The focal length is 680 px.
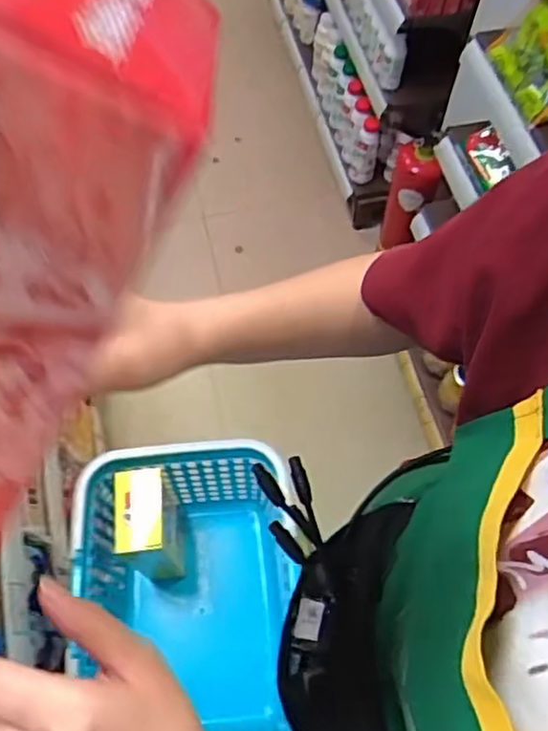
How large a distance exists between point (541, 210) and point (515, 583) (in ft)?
0.602

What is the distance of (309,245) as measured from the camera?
187.2 cm

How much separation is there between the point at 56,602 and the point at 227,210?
1663 mm

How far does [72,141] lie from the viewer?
134 millimetres

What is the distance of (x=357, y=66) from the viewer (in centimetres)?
172.8

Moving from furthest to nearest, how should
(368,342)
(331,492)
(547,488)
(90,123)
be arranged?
(331,492) > (368,342) > (547,488) > (90,123)

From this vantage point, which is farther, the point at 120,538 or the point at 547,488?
the point at 120,538

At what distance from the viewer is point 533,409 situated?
1.126 ft

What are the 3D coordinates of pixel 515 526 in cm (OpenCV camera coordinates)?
(11.7, 7.8, 33.1)

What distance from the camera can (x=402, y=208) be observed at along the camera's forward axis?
1.620 meters

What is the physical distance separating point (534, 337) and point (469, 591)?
0.127 metres

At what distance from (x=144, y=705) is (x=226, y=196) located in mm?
1692

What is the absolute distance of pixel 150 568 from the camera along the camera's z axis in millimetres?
1023

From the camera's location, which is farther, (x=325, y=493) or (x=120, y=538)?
(x=325, y=493)

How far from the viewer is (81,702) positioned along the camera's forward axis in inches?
10.39

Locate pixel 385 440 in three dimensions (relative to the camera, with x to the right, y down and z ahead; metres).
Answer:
(0.265, 0.177, 1.613)

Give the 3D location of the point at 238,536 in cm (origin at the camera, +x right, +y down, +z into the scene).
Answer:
(-5.7, 27.1, 107.8)

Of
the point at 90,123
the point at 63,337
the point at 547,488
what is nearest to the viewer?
the point at 90,123

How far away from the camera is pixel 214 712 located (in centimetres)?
94.3

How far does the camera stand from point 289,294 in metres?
0.434

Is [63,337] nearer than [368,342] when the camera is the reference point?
Yes

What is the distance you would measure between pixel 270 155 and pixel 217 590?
4.282ft

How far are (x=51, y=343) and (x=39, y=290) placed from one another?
0.016 metres
